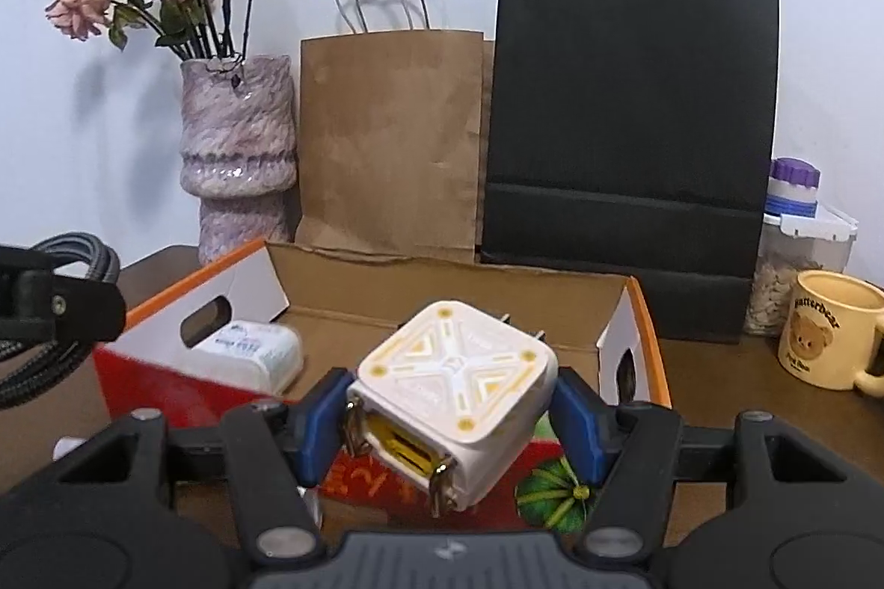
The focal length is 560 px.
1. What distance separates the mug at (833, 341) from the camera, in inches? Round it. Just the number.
15
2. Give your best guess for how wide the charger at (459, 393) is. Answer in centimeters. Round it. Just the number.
4
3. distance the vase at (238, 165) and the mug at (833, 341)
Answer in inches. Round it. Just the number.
23
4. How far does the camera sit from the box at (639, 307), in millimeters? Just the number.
374
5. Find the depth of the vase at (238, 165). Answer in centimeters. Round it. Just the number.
54
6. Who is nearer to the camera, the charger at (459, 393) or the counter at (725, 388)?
charger
